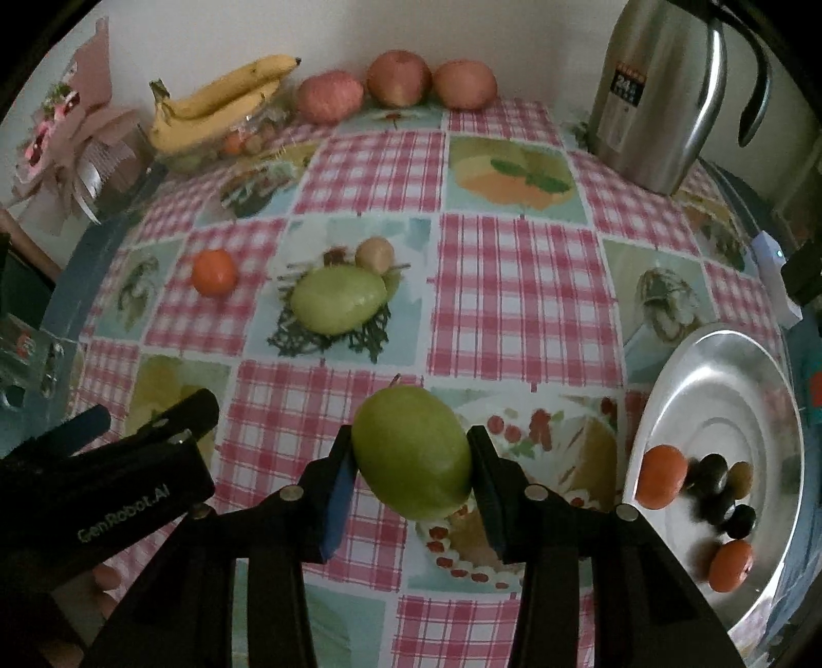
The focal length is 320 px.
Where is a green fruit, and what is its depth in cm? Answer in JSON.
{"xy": [412, 453], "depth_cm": 9.0}
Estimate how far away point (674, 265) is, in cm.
18.4
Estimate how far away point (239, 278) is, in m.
0.213
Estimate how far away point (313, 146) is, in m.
0.267
